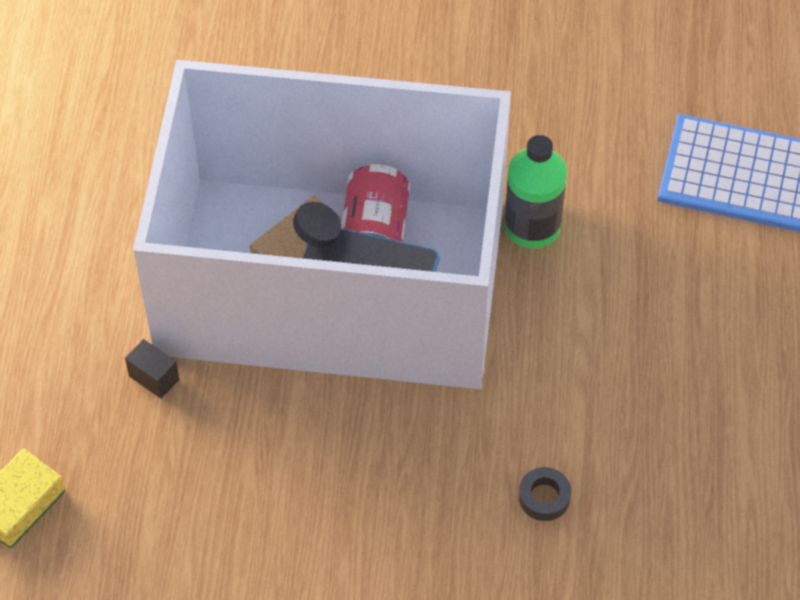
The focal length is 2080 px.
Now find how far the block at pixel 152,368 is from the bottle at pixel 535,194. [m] around 0.48 m
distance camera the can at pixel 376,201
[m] around 2.40 m
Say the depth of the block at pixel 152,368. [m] around 2.34 m
